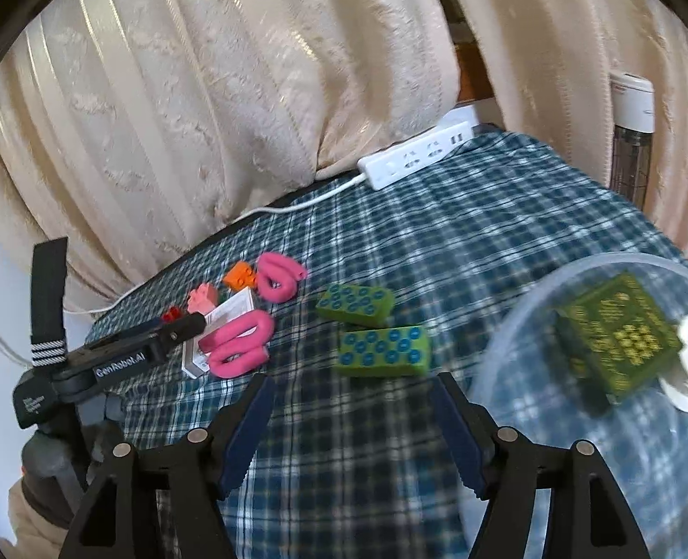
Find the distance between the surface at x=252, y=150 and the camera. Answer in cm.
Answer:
38.6 cm.
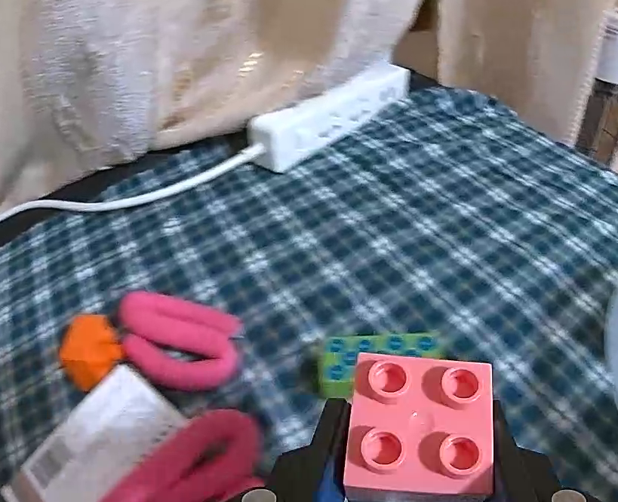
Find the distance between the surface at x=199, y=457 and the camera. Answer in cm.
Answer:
18.3 cm.
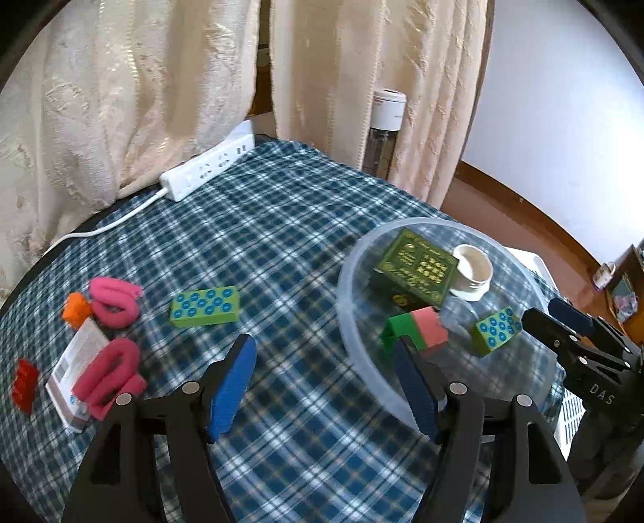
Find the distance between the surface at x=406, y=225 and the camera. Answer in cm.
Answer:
23.8 cm.
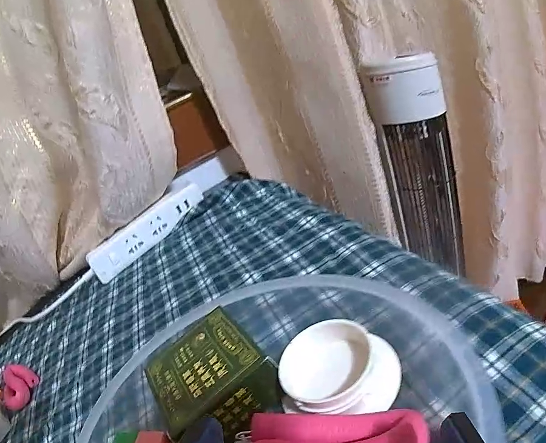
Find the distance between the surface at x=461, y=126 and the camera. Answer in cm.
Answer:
70.5 cm.
